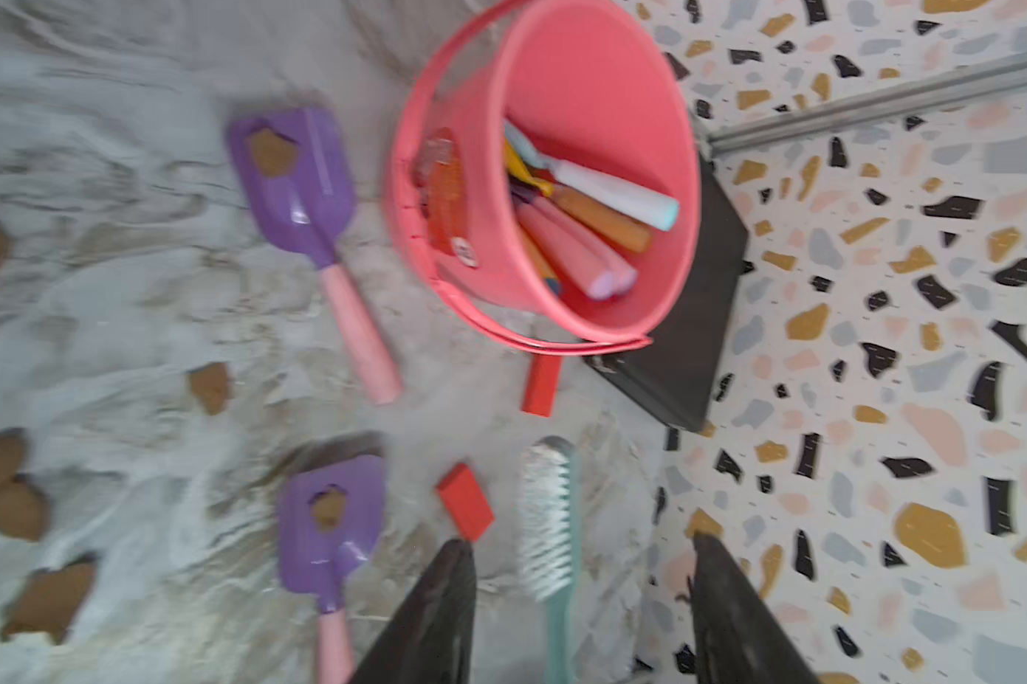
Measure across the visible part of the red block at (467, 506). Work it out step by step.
Physical span ≈ 6.4 cm
Edge pixels: (449, 472), (482, 534)
Span in pixels = √((482 − 449)² + (534 − 472)²) = 70 px
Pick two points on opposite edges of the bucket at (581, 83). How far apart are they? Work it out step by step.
Physical span ≈ 22.8 cm
Edge pixels: (457, 314), (653, 44)
Span in pixels = √((653 − 457)² + (314 − 44)²) = 334 px
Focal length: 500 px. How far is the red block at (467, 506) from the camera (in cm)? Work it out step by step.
Distance = focal length × physical span ÷ span in pixels = 500 × 6.4 ÷ 70 = 45.7 cm
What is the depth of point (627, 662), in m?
0.615
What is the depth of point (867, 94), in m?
0.675
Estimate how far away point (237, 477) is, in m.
0.321
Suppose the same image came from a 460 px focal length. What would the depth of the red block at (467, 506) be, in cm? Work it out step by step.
Distance = focal length × physical span ÷ span in pixels = 460 × 6.4 ÷ 70 = 42.1 cm
